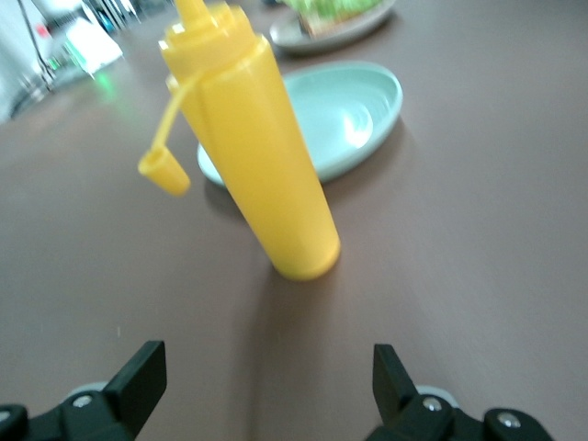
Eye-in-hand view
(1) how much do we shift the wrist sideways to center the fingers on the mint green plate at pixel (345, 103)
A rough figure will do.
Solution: Right: 6 cm
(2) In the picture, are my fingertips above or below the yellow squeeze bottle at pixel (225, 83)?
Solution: Below
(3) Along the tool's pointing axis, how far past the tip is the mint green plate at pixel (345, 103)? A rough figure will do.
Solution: About 22 cm
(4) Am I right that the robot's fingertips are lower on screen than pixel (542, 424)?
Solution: No
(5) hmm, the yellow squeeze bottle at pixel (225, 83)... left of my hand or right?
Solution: Left
